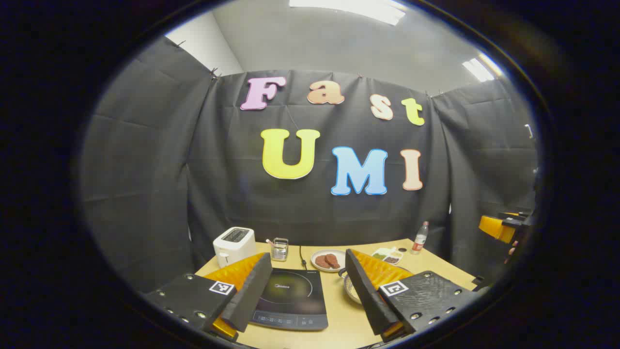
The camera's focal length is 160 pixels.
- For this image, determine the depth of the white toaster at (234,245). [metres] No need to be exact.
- approx. 0.51 metres
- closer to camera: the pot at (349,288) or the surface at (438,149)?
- the pot at (349,288)
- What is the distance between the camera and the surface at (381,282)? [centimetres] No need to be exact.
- approx. 8 centimetres
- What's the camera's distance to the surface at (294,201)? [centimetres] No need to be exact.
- approx. 92 centimetres
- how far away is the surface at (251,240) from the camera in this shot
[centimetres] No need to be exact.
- approx. 64 centimetres
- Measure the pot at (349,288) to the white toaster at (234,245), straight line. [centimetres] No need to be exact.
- approx. 49 centimetres
